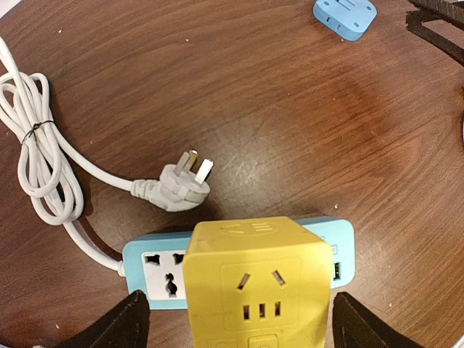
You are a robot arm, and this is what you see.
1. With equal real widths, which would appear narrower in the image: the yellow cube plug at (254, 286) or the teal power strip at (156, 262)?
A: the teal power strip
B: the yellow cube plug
A
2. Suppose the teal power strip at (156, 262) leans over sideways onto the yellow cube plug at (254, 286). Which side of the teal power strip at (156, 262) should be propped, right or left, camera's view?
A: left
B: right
B
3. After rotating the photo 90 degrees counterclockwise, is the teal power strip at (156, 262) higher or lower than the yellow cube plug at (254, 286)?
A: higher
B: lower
B
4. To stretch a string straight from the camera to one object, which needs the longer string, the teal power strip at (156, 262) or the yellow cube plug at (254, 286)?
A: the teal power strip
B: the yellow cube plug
A
